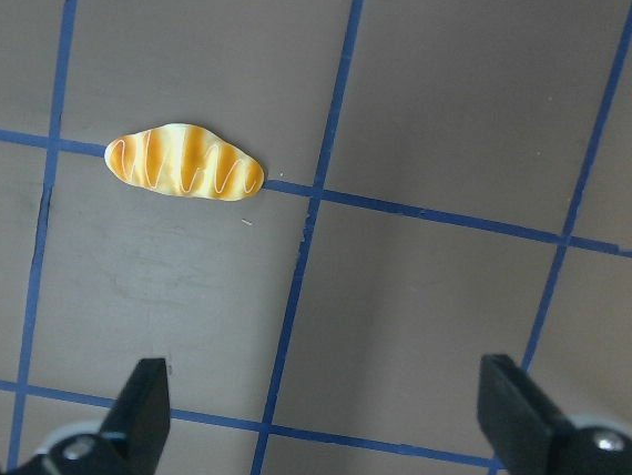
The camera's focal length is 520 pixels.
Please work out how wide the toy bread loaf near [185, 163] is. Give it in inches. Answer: 2.3
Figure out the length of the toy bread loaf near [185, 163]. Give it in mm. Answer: 132
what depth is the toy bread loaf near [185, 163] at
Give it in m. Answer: 0.429
